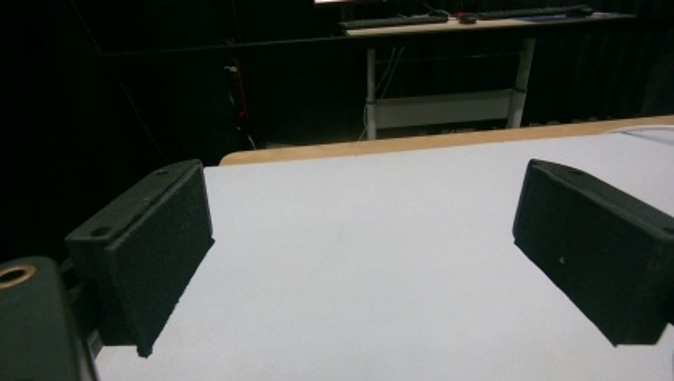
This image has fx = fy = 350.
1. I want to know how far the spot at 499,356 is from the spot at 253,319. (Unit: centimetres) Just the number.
15.6
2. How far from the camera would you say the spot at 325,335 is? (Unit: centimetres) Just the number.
22.0
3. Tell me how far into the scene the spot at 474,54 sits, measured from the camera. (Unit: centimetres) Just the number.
203.3
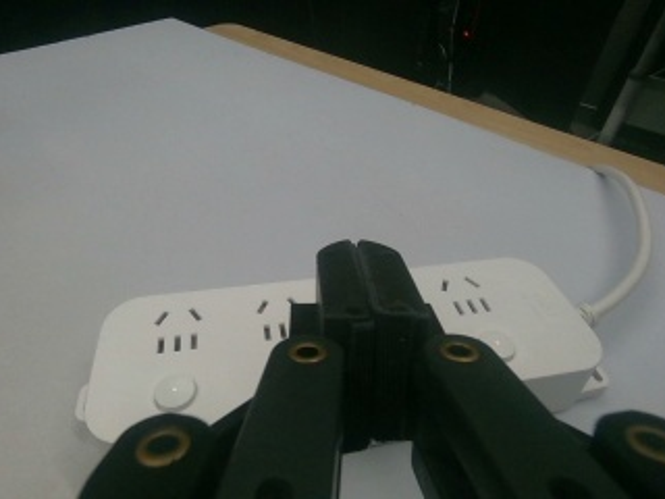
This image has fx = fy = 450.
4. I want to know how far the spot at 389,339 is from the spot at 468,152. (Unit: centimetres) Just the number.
33.2
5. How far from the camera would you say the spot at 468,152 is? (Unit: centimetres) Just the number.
37.9
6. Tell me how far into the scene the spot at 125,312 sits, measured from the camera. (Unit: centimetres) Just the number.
18.8
